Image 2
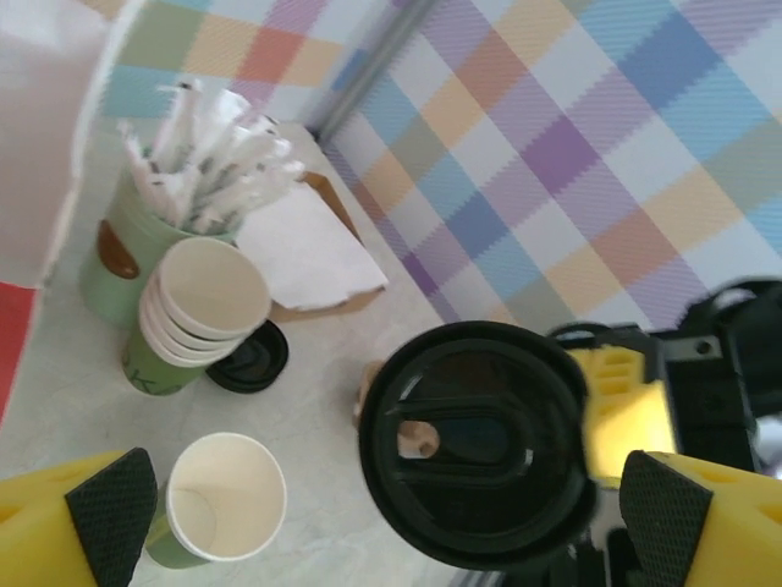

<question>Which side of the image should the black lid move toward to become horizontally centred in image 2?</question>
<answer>right</answer>
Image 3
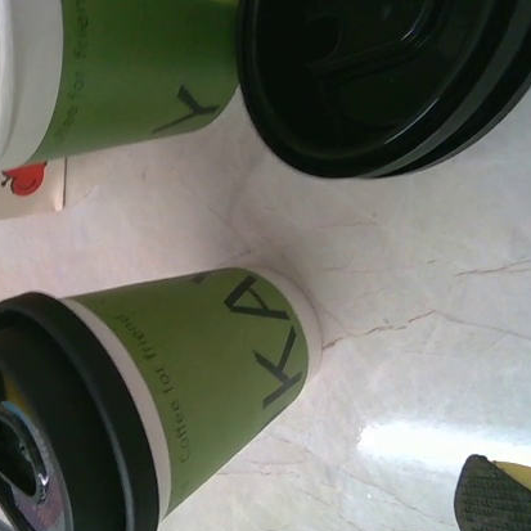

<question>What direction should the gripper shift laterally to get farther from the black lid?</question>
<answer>left</answer>
